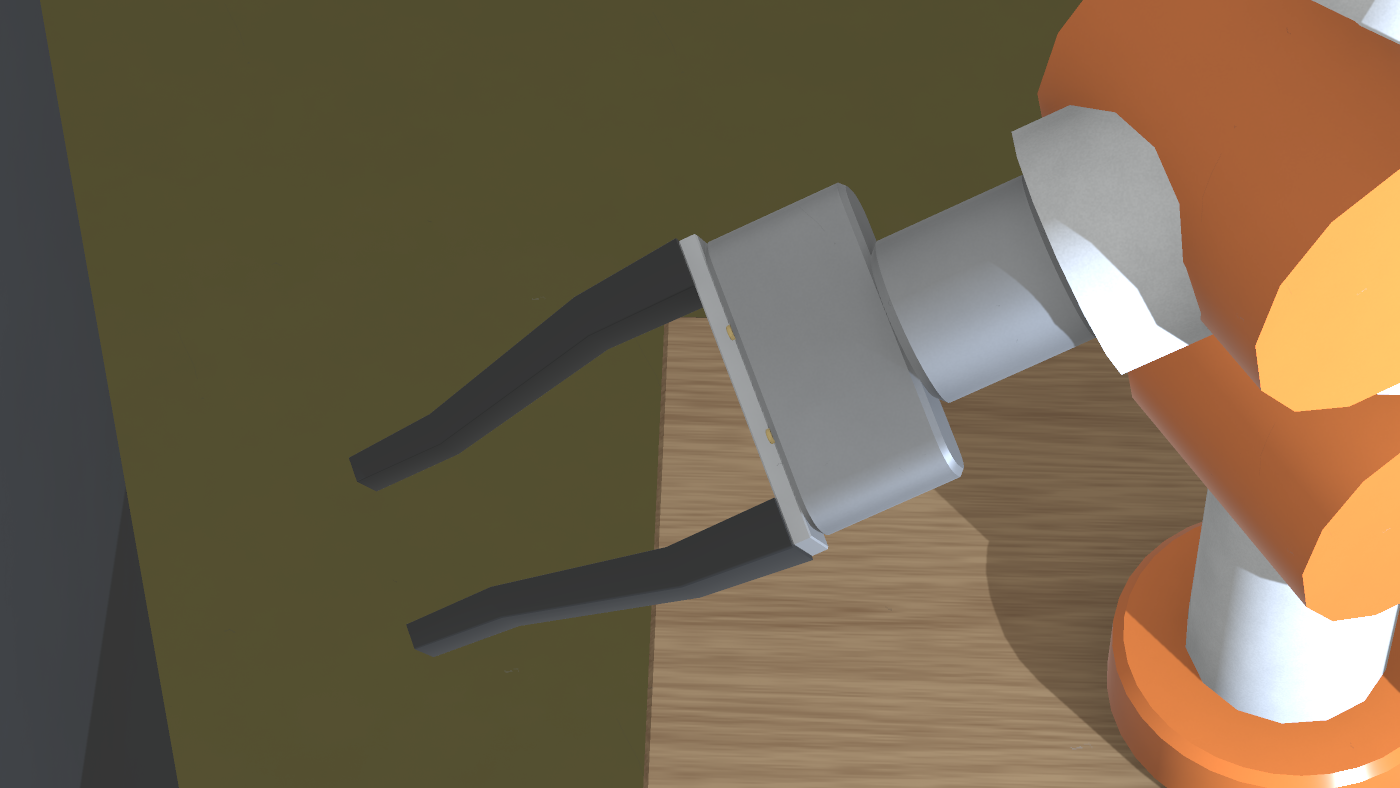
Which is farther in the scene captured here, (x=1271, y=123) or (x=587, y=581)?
(x=587, y=581)

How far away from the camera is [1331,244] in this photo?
109.4 cm

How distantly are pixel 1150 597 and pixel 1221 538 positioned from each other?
0.311ft

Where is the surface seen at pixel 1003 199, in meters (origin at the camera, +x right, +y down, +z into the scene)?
(0.087, -0.056, 1.159)

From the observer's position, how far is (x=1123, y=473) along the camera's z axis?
165.5 cm

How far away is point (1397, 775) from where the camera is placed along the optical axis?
153.3 centimetres

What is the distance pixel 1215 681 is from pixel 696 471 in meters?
0.243

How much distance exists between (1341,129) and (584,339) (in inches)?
9.44

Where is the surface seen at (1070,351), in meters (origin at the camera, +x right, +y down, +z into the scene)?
(0.155, -0.018, 1.696)

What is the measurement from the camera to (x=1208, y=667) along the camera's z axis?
153.6 centimetres

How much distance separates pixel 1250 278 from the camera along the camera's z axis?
110.5 cm

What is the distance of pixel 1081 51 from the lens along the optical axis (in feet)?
3.770

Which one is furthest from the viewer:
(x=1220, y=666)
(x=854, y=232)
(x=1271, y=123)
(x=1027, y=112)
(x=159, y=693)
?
(x=1027, y=112)

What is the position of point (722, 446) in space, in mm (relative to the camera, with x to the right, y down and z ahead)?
(9, 22, 1664)

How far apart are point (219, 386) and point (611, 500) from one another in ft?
0.875

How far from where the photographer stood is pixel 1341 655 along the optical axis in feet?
4.929

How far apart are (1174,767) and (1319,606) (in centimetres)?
13.6

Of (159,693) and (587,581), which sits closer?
(587,581)

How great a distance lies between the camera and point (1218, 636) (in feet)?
4.981

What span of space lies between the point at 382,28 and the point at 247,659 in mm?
535

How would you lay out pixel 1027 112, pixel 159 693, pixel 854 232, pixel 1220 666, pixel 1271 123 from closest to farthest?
1. pixel 1271 123
2. pixel 854 232
3. pixel 1220 666
4. pixel 159 693
5. pixel 1027 112

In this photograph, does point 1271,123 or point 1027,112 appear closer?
point 1271,123

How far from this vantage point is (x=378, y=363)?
2.583 metres
